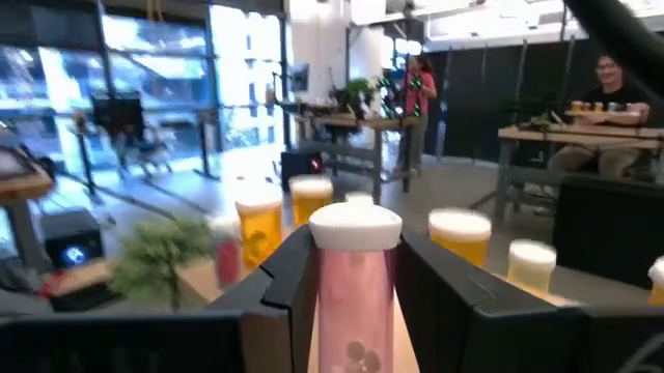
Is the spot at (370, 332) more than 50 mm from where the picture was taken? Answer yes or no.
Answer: yes
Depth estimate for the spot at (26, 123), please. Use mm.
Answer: 3455 mm
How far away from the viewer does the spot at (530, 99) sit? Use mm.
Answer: 2686 mm
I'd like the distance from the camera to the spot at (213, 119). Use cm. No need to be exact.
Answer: 438 cm
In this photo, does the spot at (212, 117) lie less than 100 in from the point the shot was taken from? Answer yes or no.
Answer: no
